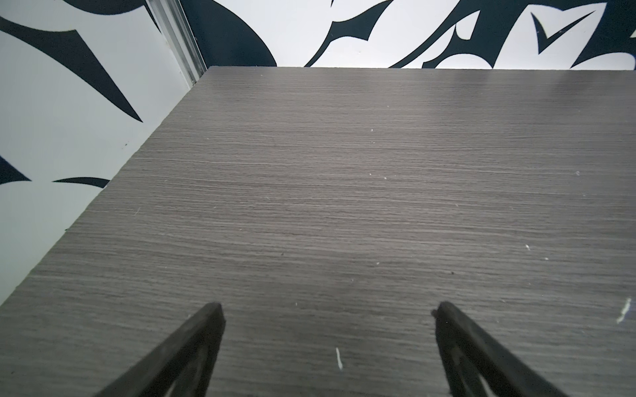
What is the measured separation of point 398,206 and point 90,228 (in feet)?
0.91

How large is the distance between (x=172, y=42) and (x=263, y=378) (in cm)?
47.7

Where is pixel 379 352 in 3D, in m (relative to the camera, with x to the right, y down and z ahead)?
(0.032, 0.092, 0.134)

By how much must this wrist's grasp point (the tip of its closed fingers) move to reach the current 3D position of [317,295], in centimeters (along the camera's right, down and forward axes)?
(-0.5, 1.8, 6.1)

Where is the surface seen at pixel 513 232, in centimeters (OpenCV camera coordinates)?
(15.2, 3.3, 18.0)

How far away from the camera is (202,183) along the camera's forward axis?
22.6cm

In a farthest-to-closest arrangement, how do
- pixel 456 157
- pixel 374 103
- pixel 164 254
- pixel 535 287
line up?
pixel 374 103 > pixel 456 157 > pixel 164 254 > pixel 535 287

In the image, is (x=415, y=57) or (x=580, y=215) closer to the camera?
(x=580, y=215)

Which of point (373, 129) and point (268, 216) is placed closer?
point (268, 216)

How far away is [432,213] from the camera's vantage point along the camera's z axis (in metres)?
0.19

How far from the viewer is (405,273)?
16.3 centimetres

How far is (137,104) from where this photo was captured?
33.0cm

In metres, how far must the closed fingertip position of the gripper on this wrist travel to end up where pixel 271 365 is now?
0.07

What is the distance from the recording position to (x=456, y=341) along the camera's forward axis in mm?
80

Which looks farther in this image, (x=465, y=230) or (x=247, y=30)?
(x=247, y=30)

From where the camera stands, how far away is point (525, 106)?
11.37 inches

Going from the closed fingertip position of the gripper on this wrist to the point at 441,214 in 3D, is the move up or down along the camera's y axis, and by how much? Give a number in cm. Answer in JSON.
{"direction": "up", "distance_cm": 3.1}

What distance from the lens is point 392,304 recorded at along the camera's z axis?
150mm

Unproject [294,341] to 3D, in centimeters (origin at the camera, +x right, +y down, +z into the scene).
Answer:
(-2.0, 8.9, 13.9)

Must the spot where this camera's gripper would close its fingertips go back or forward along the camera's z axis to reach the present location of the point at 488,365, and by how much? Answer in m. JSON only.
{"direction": "back", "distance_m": 0.029}

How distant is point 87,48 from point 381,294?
409 mm

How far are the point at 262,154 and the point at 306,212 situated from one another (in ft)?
0.31

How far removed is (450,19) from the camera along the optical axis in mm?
347

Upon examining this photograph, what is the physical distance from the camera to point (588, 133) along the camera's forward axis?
253 mm

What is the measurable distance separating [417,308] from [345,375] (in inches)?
2.35

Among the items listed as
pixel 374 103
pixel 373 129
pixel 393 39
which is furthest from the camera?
pixel 393 39

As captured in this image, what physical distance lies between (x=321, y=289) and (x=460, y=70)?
38.0 centimetres
